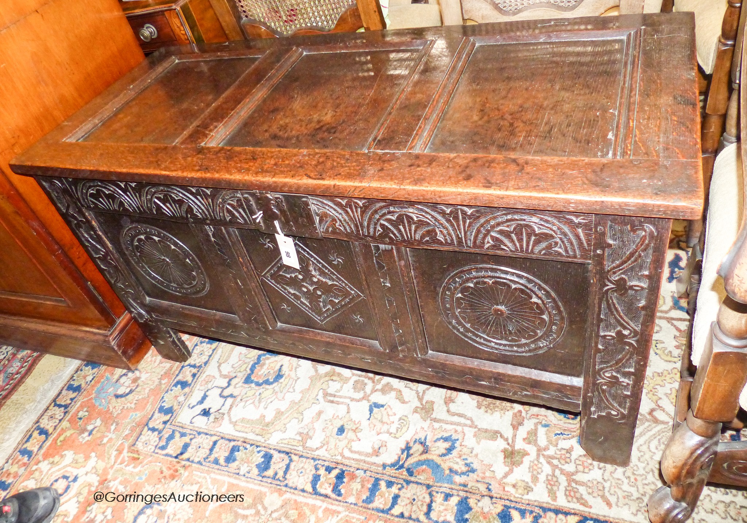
Give me the range from the camera to the paper auction tag. (in meters)
Answer: around 1.38m
Which is nearer to us in this shot, the surface at (170, 434) or the surface at (317, 293)?
Answer: the surface at (317, 293)
what is distance of the chest lid to the camera
(in meters)
Answer: around 1.28m
Guess how far the surface at (480, 360) is from the lens. (in meters)
Answer: around 1.42m
What's the spatial distance between the chest lid @ (411, 118) and the paper auction tag @ (287, 249) (meters)?
Answer: around 0.33m
what depth is the surface at (253, 291) at
(in meters)
Answer: around 1.52m
What's the as-the-crow-flies distance from the surface at (253, 291) to the surface at (170, 434) (meters)?
Answer: around 0.45m
